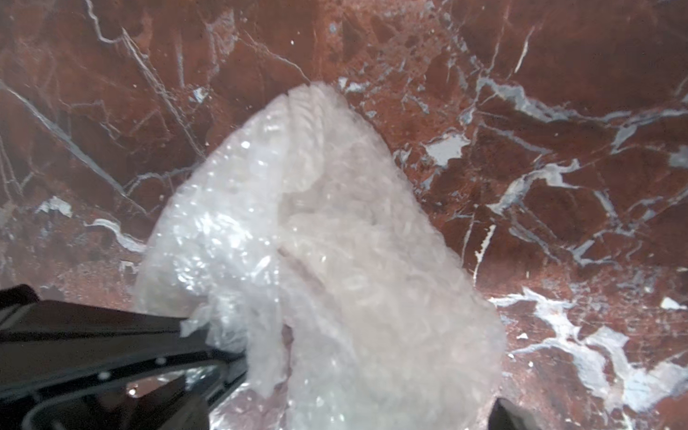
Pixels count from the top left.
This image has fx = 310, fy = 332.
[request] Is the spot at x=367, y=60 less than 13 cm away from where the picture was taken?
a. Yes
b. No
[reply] b
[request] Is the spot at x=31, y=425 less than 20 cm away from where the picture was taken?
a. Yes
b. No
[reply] a
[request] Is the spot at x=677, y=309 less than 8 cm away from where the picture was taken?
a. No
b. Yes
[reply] a
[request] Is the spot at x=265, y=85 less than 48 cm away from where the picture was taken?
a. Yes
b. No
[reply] a
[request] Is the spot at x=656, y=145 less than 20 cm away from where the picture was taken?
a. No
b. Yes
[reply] b
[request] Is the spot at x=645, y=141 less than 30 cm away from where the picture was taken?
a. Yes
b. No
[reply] a
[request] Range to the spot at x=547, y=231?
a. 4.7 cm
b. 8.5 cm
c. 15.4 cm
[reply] c
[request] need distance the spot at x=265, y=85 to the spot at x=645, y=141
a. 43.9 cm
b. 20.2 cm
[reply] b
